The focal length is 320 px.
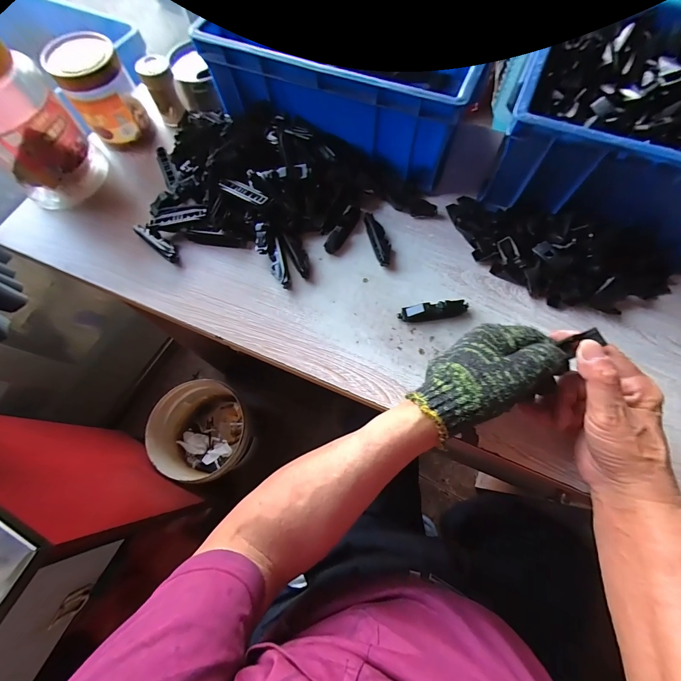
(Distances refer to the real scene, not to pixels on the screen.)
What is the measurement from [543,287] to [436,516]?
0.85 metres

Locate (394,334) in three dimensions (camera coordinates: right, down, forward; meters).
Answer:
(0.063, -0.007, 0.376)

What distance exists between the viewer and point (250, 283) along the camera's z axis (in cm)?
40.5

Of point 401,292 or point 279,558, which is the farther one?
point 401,292

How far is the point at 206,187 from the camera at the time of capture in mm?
429

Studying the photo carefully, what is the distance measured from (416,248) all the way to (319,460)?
28.8 centimetres

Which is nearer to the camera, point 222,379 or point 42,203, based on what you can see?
point 42,203

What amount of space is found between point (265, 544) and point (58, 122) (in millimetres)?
547

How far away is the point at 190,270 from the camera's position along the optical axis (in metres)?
0.42

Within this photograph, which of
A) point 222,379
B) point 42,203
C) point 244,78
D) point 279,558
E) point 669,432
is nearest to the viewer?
point 279,558

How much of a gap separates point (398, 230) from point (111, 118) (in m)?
0.43

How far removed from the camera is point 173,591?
9.32 inches

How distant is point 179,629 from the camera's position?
0.21 metres

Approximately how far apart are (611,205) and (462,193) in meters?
0.17

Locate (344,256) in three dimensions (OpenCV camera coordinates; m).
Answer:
(0.005, -0.110, 0.416)

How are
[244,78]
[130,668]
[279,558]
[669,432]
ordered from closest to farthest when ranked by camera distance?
[130,668]
[279,558]
[669,432]
[244,78]

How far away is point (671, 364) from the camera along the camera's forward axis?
1.148 ft

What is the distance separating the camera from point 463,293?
15.54 inches

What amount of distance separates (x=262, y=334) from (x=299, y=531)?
21.2 centimetres

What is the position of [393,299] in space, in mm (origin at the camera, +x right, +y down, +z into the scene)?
(65, -51, 392)

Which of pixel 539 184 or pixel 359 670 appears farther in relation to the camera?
pixel 539 184

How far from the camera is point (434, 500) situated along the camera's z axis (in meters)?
0.99

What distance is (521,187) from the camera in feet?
1.25
